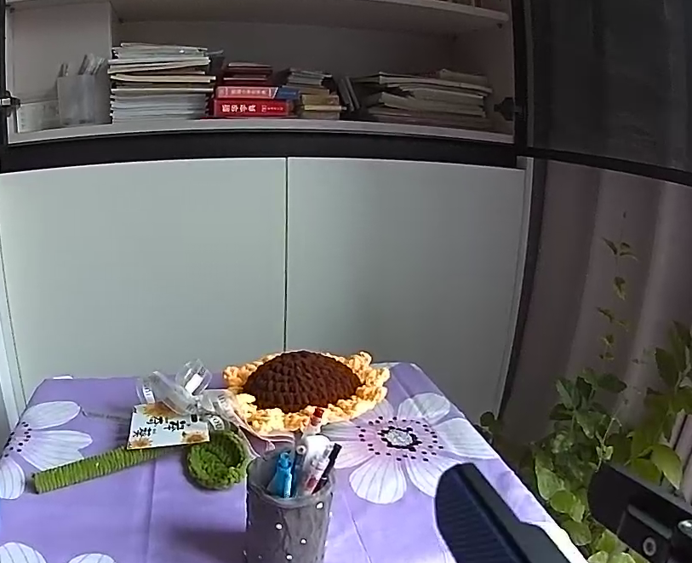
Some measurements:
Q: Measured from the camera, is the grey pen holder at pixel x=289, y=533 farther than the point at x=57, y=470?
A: No.
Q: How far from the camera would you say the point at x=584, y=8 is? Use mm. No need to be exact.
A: Approximately 825mm.
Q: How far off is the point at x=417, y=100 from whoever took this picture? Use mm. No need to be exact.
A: Approximately 1072mm.
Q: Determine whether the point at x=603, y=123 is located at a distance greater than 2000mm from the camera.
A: No.
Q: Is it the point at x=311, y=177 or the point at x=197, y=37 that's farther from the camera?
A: The point at x=197, y=37.
